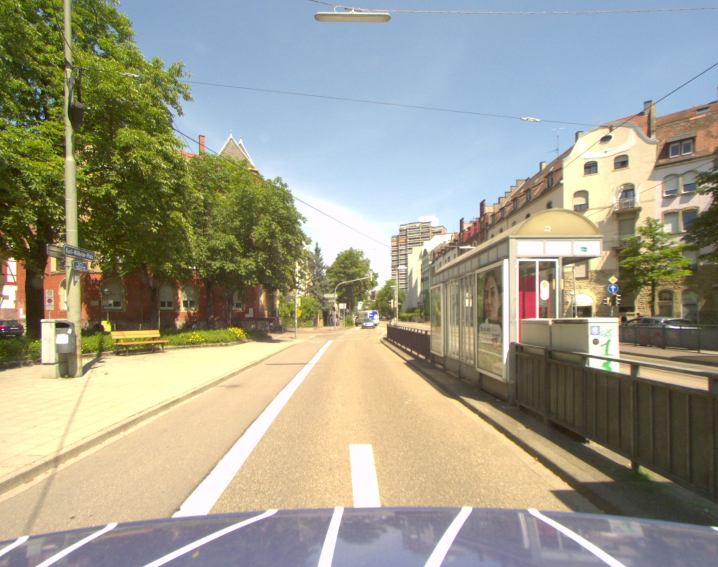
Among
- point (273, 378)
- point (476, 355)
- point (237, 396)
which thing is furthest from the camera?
point (273, 378)

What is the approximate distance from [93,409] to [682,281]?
145 feet

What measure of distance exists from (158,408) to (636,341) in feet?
59.8

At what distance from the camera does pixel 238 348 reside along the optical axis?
17.3 metres

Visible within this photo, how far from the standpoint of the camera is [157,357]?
43.4 feet

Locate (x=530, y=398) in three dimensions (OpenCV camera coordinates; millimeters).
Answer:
(2339, 1582, 5165)

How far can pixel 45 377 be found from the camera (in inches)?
308

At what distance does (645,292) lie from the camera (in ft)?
121

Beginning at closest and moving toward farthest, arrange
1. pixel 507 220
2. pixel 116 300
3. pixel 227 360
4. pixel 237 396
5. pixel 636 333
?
1. pixel 237 396
2. pixel 227 360
3. pixel 636 333
4. pixel 116 300
5. pixel 507 220

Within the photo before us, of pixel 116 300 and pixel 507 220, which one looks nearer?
pixel 116 300

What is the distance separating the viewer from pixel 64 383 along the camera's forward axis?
7.97 meters

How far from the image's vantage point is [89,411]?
5.97m

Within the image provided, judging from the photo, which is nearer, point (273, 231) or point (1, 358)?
point (1, 358)

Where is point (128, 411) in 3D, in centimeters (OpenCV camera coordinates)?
(-395, 219, 609)

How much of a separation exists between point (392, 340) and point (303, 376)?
437 inches

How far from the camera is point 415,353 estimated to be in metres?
13.7

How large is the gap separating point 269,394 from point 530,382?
5226 millimetres

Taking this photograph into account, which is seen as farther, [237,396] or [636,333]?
[636,333]

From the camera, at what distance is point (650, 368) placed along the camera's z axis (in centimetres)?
1156

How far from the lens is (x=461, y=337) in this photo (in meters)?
8.05

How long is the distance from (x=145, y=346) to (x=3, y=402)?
22.1 feet

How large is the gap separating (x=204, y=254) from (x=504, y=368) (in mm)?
16974

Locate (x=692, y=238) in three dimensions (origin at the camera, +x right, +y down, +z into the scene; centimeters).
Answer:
(1937, -248, 2345)
